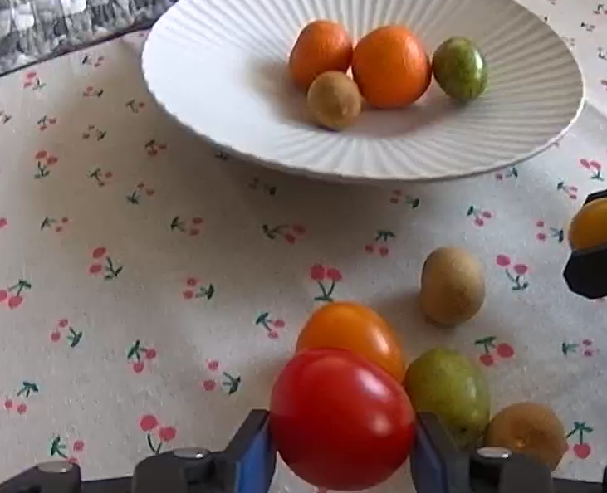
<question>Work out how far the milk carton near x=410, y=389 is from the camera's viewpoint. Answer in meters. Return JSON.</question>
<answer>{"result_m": null}</answer>
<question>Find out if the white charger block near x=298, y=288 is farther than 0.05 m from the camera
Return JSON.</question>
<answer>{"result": null}</answer>
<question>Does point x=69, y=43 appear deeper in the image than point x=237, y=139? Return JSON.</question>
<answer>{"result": true}</answer>
